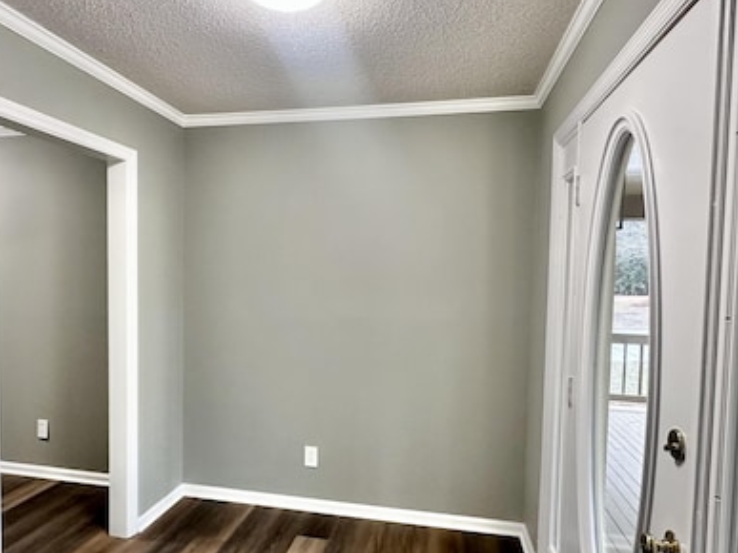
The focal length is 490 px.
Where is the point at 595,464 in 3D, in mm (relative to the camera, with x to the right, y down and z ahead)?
(747, 628, 1654)

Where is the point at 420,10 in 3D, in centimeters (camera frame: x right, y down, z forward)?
(18, -95, 182)

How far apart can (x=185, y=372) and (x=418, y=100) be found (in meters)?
2.16

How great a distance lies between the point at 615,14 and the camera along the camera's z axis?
5.04ft

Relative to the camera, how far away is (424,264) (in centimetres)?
282

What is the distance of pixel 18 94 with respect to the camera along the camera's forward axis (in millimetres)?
1843

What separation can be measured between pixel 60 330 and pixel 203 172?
1.45m

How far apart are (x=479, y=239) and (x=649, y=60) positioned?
1.56 m

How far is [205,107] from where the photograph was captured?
9.37ft

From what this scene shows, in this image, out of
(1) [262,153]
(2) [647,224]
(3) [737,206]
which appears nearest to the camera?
(3) [737,206]

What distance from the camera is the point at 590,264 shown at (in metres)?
1.71

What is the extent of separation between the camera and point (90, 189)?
307cm

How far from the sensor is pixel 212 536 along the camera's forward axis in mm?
2614

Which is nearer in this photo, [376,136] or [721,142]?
[721,142]

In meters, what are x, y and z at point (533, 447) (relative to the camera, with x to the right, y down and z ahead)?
(0.84, 0.89, 2.56)

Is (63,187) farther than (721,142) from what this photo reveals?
Yes

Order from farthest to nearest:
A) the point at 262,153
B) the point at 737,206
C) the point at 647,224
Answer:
the point at 262,153
the point at 647,224
the point at 737,206

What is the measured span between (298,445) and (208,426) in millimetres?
603

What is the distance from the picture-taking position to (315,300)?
2915 millimetres

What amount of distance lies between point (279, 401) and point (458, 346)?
1132 mm

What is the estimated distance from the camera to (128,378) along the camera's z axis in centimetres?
256

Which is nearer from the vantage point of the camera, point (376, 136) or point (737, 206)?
point (737, 206)

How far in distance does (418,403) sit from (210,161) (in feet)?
6.36
